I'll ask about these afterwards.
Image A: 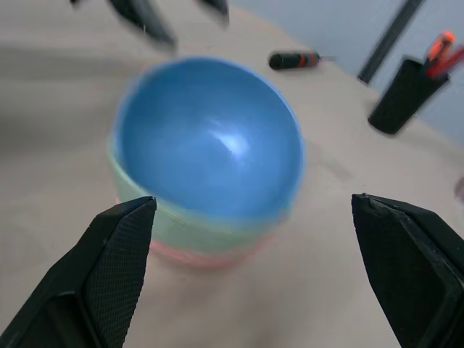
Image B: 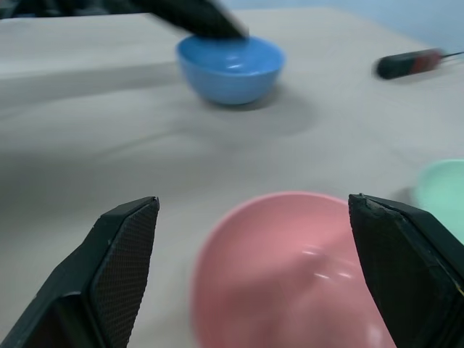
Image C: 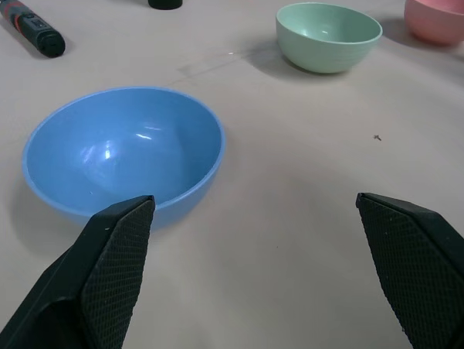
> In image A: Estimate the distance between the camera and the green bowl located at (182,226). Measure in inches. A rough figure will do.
6 in
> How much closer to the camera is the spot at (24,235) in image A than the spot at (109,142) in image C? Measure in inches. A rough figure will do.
2 in
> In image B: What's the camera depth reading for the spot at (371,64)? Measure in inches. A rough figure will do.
20 in
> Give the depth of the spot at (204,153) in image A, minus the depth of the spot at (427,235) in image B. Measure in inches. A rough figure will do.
7 in
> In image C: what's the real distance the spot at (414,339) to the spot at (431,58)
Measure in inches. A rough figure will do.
20 in
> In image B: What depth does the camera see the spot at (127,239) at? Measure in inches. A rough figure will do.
3 in
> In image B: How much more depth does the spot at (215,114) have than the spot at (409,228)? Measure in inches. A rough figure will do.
10 in
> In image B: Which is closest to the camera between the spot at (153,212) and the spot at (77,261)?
The spot at (77,261)
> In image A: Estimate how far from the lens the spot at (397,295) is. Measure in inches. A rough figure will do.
3 in
